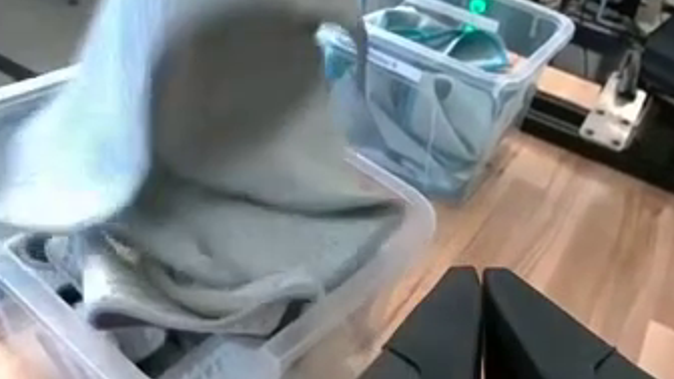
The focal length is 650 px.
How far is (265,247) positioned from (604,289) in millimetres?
337

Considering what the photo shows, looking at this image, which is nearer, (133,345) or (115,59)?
(115,59)

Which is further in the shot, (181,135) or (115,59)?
(181,135)

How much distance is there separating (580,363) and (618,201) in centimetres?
62.4

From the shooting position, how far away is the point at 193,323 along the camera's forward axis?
0.298 metres

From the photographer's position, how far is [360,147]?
63.6 cm

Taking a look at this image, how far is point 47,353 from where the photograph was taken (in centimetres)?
40.7

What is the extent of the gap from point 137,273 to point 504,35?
46.0 centimetres

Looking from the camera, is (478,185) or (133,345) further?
(478,185)

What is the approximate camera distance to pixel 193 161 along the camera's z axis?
1.022ft

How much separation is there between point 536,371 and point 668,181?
674mm

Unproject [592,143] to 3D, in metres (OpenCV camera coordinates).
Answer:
(0.281, -0.051, 0.683)

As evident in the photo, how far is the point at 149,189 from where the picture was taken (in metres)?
0.317

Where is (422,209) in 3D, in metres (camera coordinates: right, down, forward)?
(0.048, 0.011, 0.357)

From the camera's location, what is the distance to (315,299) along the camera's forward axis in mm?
305

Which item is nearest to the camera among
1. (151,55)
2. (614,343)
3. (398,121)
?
(151,55)

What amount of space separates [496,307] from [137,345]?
0.845 ft

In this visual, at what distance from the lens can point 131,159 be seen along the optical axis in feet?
0.917

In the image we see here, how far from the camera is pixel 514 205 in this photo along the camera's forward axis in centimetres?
61.1

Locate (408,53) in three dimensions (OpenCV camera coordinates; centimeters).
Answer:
(5.8, -11.0, 51.9)

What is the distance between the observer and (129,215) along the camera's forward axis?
31.8 centimetres

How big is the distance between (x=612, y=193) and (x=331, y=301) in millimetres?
451

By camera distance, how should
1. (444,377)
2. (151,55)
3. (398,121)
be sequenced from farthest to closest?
(398,121) > (151,55) > (444,377)
